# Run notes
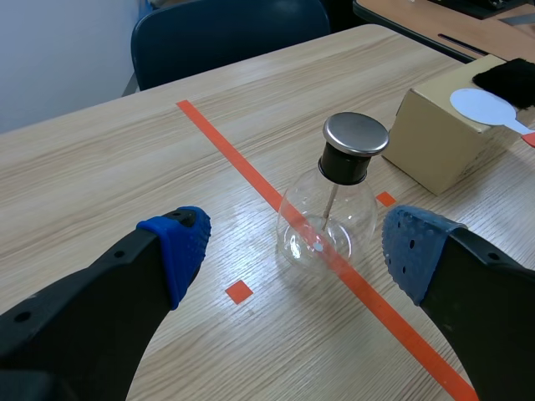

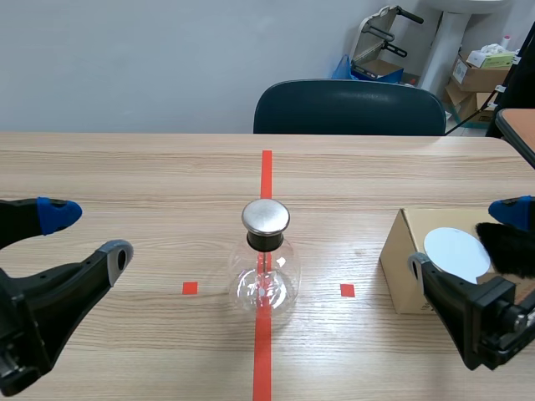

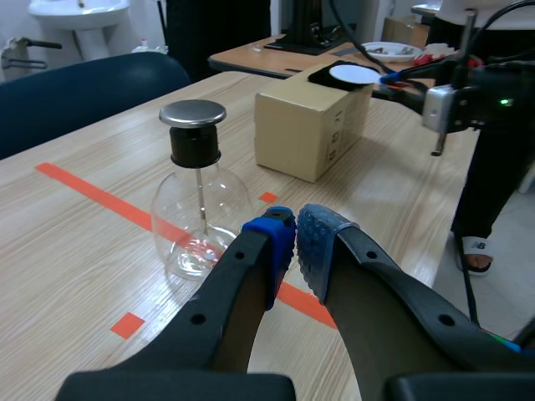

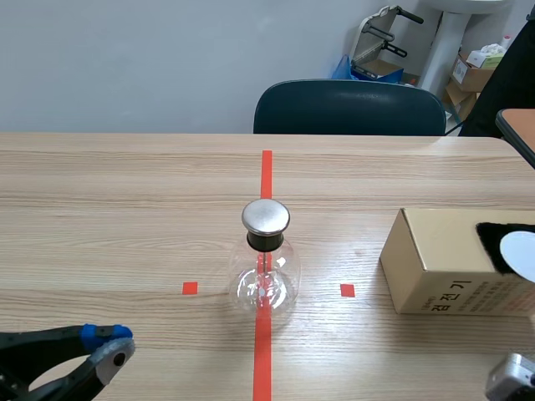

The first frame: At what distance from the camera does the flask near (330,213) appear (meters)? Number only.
0.282
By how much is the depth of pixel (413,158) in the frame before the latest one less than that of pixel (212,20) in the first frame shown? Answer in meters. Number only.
0.111
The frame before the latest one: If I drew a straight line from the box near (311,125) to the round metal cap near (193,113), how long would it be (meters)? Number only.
0.192
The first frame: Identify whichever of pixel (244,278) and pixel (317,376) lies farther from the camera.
pixel (244,278)
